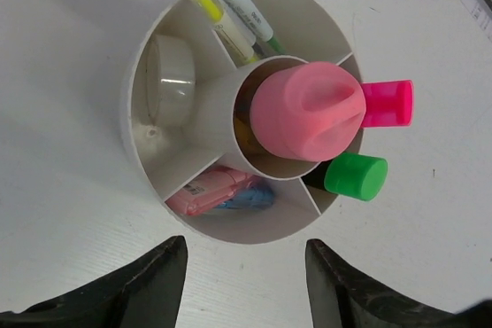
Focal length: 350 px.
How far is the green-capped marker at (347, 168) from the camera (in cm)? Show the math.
Physical size: about 2.4 cm
Edge pixels: (341, 194), (351, 153)
Size in pixels = sqrt((351 - 341)^2 + (194 - 153)^2) = 42 px
Distance from the camera = focal length * physical size / size in pixels = 350 * 2.4 / 42 = 20.0 cm
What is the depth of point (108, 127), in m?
0.247
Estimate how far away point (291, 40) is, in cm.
21.3
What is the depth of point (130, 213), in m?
0.266
